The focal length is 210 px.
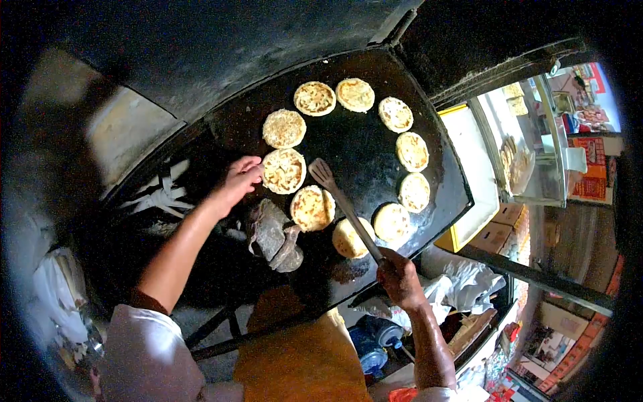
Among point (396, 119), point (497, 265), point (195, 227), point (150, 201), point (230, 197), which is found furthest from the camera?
point (497, 265)

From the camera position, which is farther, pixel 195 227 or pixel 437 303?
pixel 437 303

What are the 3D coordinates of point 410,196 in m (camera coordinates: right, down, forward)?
(0.244, -0.021, 0.496)

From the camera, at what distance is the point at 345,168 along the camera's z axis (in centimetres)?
48.2

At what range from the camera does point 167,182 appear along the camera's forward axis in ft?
1.898

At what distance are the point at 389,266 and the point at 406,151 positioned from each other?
0.994ft

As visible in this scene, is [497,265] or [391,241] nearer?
[391,241]

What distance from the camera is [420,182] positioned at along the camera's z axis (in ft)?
1.640

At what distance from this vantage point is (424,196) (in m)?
0.502

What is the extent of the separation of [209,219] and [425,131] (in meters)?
0.589

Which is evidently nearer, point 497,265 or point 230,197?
point 230,197

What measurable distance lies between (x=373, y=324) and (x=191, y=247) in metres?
1.271

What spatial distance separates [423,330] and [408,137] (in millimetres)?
463

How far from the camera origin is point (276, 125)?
45.7 centimetres

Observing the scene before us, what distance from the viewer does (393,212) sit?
1.608ft

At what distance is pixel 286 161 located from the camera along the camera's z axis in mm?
461

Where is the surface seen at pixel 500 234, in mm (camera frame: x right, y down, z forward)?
(1344, 222, 1035)

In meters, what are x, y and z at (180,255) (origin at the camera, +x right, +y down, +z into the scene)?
(-0.216, 0.082, 0.267)

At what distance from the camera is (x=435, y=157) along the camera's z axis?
514 millimetres

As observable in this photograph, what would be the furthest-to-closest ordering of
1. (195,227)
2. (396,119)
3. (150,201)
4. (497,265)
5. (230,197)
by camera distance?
(497,265) > (150,201) > (396,119) > (230,197) > (195,227)

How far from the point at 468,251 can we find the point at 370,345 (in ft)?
3.022

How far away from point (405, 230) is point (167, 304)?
1.803 ft

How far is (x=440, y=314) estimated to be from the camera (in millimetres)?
1021
